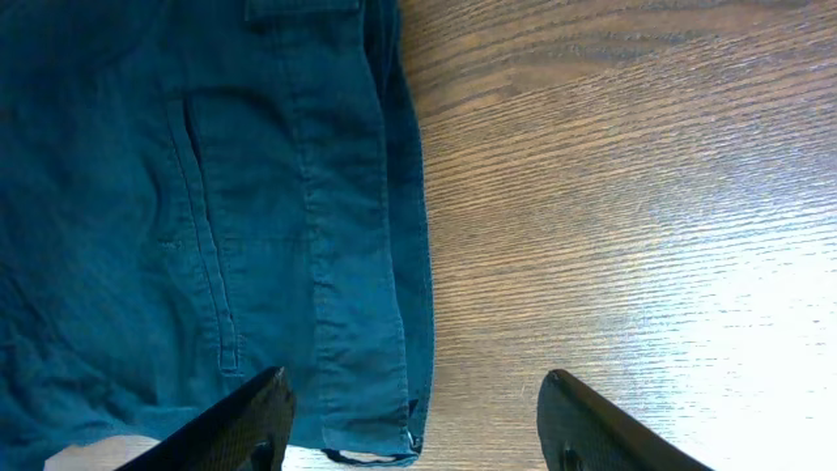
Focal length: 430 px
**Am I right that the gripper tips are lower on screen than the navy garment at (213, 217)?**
yes

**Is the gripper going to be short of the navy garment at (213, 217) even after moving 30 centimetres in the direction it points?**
no

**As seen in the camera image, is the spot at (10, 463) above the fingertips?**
no

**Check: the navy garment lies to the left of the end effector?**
yes

